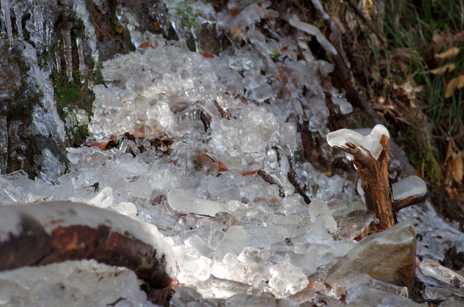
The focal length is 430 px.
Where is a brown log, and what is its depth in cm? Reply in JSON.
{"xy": [375, 180], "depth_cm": 84.2}
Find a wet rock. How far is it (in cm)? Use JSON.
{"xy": [378, 258], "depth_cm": 69.5}
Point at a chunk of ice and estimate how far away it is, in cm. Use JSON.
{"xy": [195, 203], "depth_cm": 88.8}
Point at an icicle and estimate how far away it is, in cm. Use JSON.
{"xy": [68, 53], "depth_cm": 119.7}
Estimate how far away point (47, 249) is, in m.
0.533
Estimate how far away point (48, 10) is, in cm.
116.2
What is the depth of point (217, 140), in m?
1.215
